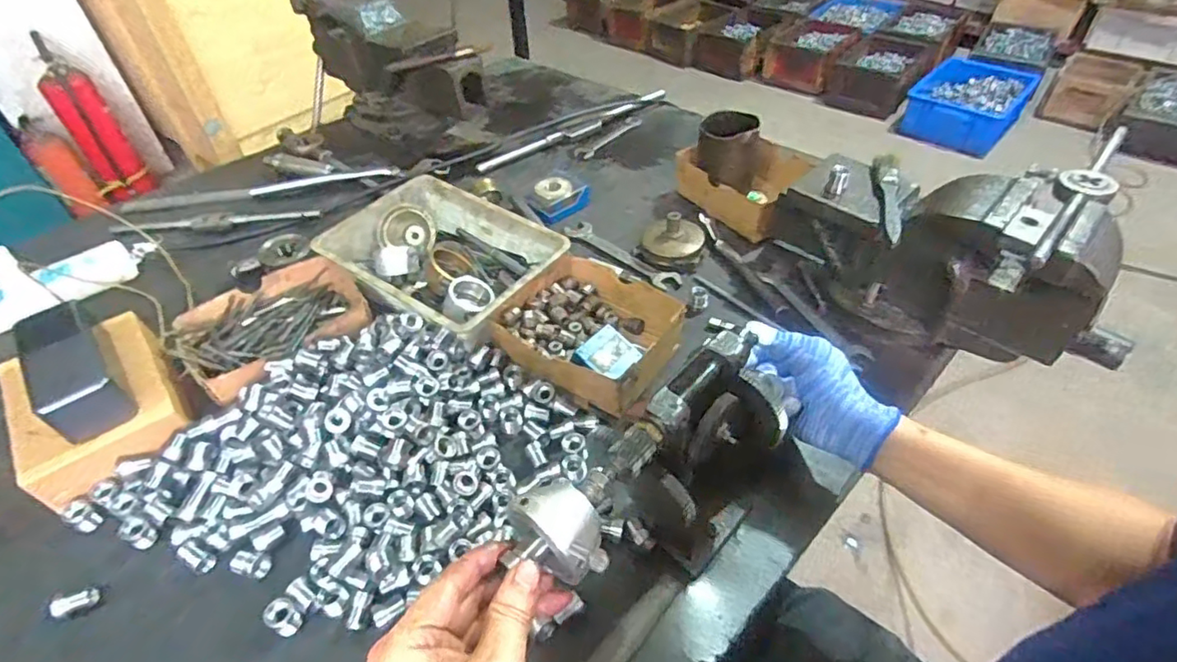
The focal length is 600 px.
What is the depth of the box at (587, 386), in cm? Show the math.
Edge pixels: (515, 292), (660, 377)
Physical size ≈ 17.4 cm
Size in pixels = sqrt((660 - 515)^2 + (377 - 292)^2) = 168 px
Depth = focal length * physical size / size in pixels = 600 * 17.4 / 168 = 62.1 cm
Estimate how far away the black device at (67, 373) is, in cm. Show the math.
Edge pixels: (35, 315), (98, 436)
Physical size ≈ 11.8 cm
Size in pixels = sqrt((98 - 35)^2 + (436 - 315)^2) = 136 px
Depth = focal length * physical size / size in pixels = 600 * 11.8 / 136 = 52.1 cm
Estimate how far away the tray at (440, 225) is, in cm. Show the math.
Edge pixels: (311, 241), (569, 246)
Physical size ≈ 29.3 cm
Size in pixels = sqrt((569 - 311)^2 + (246 - 241)^2) = 258 px
Depth = focal length * physical size / size in pixels = 600 * 29.3 / 258 = 68.1 cm
